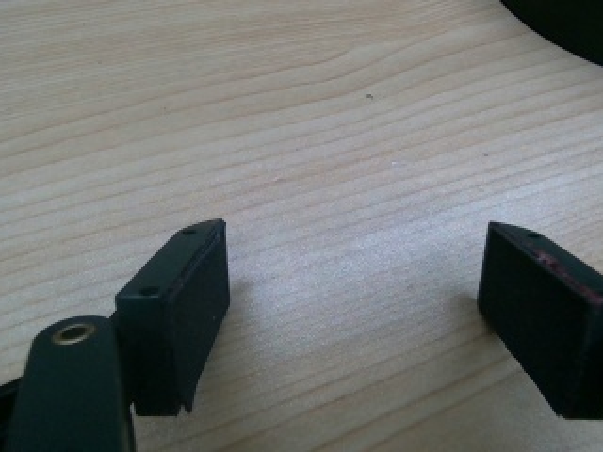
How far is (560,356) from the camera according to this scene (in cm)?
6.7

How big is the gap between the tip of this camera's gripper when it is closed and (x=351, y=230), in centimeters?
1.0

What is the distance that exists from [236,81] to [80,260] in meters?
0.081

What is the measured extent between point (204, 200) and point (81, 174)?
0.041 m

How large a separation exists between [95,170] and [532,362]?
0.431 feet

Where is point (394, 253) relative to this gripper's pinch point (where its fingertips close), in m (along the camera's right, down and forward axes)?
(0.013, 0.000, 0.004)

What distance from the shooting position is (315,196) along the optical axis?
0.127 metres

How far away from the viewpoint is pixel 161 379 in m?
0.067

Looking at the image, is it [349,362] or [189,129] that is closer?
[349,362]

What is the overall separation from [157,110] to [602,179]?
0.151m

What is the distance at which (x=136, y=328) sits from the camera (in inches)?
2.57

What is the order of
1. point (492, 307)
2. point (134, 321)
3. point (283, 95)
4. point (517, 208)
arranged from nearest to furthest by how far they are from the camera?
point (134, 321) → point (492, 307) → point (517, 208) → point (283, 95)

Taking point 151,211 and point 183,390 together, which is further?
point 151,211

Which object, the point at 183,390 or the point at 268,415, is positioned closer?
the point at 183,390

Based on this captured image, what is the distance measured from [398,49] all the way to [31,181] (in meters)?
0.138

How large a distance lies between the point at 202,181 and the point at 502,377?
0.332ft

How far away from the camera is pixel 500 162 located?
132 mm

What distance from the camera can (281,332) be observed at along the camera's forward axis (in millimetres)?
107

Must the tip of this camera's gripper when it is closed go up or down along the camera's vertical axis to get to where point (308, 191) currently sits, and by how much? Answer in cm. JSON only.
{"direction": "up", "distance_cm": 1.8}

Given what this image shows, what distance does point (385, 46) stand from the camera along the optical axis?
0.160m

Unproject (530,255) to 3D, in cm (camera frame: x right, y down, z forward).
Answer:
(4.3, 0.6, 7.5)

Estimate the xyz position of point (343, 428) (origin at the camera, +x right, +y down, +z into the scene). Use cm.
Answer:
(1.0, 4.8, 9.6)

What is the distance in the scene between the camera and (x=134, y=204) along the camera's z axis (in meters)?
0.127

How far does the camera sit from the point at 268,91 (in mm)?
149

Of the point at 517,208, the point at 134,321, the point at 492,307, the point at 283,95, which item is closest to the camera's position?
the point at 134,321

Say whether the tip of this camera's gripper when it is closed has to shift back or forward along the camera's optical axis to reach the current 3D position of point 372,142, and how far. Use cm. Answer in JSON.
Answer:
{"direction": "forward", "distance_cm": 2.4}

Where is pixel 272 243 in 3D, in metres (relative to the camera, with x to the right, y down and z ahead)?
(-0.008, 0.005, 0.119)
